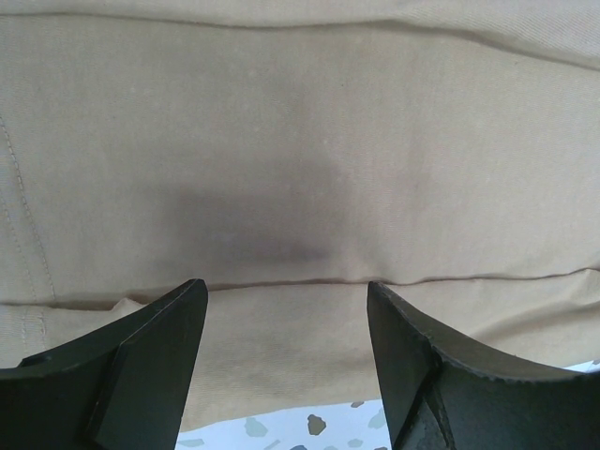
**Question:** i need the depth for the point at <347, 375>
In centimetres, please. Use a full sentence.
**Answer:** From the viewpoint of this photo, the point at <347, 375> is 20.6 cm away.

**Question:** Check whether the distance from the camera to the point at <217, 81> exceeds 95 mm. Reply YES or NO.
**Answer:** YES

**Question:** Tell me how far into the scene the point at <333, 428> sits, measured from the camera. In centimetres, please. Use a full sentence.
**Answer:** The distance from the camera to the point at <333, 428> is 22.4 cm.

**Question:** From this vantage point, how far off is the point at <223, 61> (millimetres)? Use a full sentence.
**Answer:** The camera is separated from the point at <223, 61> by 128 mm.

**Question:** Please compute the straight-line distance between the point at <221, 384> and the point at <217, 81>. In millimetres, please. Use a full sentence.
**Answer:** A string stretched from the point at <221, 384> to the point at <217, 81> would measure 145 mm.

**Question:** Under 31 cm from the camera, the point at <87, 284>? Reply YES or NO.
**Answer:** YES

